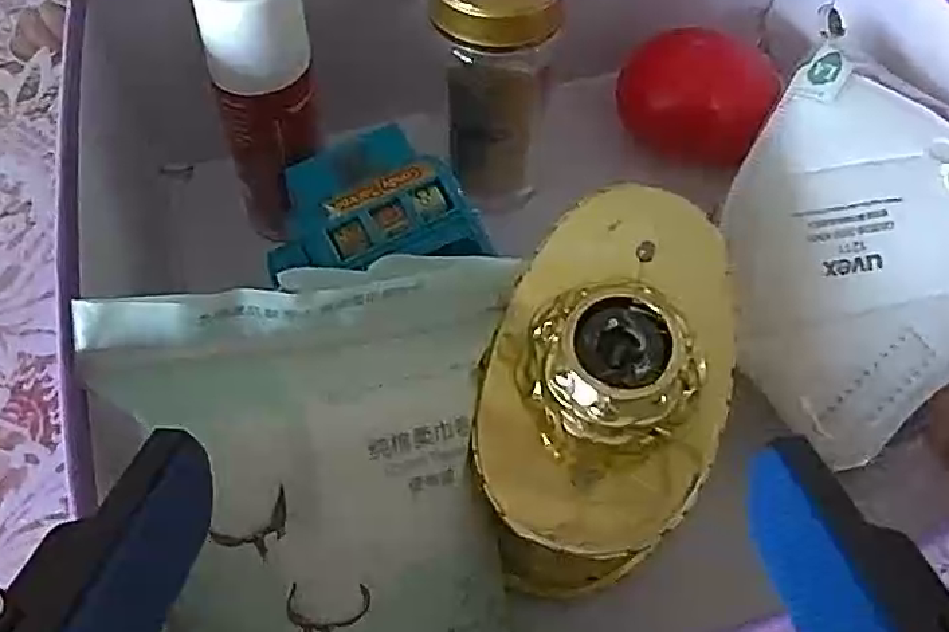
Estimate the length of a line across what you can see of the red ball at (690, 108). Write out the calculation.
Real size: about 5.8 cm
Endpoints: (673, 162), (717, 29)
Apparent size = sqrt((717 - 673)^2 + (162 - 29)^2) = 140 px
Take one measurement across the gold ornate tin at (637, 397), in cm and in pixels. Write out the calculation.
Real size: about 6.5 cm
Endpoints: (485, 371), (724, 412)
Apparent size = sqrt((724 - 485)^2 + (412 - 371)^2) = 242 px
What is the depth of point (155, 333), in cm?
17.0
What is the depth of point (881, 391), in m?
0.23
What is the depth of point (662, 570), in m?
0.25
